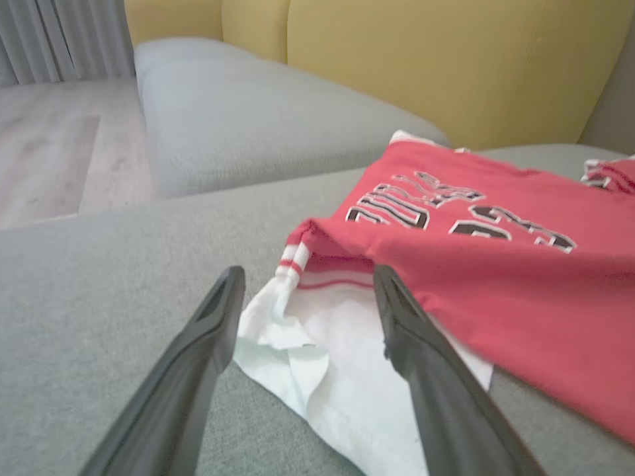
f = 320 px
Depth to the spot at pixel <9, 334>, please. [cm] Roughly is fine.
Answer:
16 centimeters, roughly.
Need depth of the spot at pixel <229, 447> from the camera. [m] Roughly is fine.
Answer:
0.12 meters, roughly.
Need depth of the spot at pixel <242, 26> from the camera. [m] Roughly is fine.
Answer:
I'd estimate 1.83 meters.
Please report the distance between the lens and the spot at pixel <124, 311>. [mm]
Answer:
Somewhere near 179 millimeters.
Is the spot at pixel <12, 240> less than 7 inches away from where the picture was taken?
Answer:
No.
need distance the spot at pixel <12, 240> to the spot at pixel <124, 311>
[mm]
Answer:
~160 millimeters
